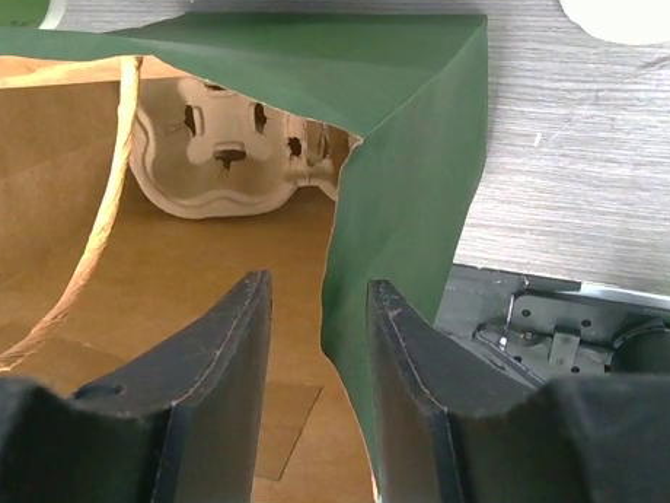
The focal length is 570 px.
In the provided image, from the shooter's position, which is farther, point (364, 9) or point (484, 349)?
point (484, 349)

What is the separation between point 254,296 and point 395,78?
0.361 ft

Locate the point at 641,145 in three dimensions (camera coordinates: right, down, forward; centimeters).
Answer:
(18.6, -6.5, 34.4)

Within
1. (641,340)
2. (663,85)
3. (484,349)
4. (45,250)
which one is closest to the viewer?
(45,250)

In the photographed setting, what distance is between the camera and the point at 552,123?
0.353 metres

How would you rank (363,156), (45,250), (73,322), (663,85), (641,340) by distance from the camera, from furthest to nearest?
(641,340) > (663,85) > (45,250) > (73,322) > (363,156)

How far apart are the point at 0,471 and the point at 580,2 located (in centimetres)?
33.7

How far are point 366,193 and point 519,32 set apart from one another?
9.31 inches

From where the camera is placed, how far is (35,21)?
0.329 metres

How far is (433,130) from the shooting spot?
21.4 centimetres

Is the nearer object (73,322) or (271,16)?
(73,322)

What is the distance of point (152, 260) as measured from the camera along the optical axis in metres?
0.313

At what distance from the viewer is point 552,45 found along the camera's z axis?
1.096ft

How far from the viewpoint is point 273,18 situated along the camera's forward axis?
1.137 feet

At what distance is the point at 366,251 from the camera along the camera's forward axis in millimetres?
165

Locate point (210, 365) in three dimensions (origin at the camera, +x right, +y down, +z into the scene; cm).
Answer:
(-1.9, 1.7, 8.7)

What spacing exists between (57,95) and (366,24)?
17.0cm

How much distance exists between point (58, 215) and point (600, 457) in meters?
0.305

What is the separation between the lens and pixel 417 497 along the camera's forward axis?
7.2cm

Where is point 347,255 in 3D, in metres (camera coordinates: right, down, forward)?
(0.003, 0.001, 0.150)

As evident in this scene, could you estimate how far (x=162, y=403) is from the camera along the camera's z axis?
2.68 inches

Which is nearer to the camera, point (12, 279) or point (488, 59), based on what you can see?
point (12, 279)

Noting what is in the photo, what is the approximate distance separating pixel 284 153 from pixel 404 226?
17.0 cm
